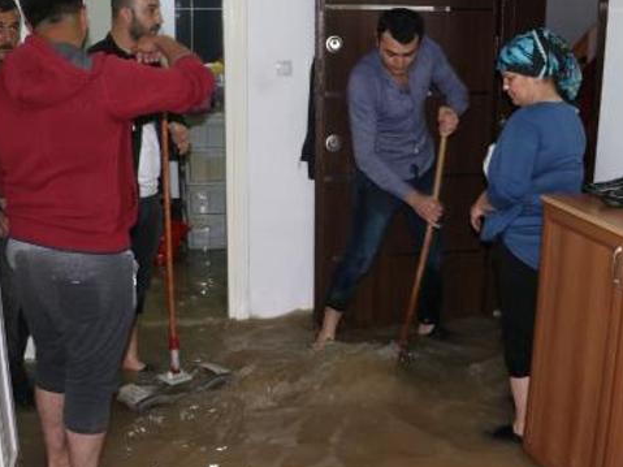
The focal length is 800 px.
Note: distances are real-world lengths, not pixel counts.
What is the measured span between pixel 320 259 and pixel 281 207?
0.32 meters

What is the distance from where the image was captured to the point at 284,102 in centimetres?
382

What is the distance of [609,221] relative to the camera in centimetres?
222

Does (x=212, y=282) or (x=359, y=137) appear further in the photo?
(x=212, y=282)

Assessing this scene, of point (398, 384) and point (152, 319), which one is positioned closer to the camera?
point (398, 384)

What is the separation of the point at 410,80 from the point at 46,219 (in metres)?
1.82

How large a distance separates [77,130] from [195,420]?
54.1 inches

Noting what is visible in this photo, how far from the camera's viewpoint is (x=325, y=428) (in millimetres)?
2994

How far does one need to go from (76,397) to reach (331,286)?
1.64 metres

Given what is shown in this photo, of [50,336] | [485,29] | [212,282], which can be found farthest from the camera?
[212,282]

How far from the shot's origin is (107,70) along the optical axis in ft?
6.80

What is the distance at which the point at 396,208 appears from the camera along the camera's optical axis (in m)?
3.61

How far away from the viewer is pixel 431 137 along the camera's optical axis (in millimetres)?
3756

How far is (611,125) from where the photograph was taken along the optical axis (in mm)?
2932

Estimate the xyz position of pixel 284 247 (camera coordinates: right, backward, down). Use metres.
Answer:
(-0.14, -4.00, 0.07)

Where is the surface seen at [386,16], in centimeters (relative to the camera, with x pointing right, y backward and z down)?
(30, -324, -87)

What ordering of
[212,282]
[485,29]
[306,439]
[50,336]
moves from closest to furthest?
[50,336]
[306,439]
[485,29]
[212,282]

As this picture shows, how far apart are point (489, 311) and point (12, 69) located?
9.06 feet

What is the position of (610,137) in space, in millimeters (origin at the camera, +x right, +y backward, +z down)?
(1101, -2947, -354)

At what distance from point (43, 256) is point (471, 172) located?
2315 millimetres

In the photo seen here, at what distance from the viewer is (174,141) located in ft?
11.0

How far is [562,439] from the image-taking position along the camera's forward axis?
252 cm

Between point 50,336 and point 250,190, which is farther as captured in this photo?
point 250,190
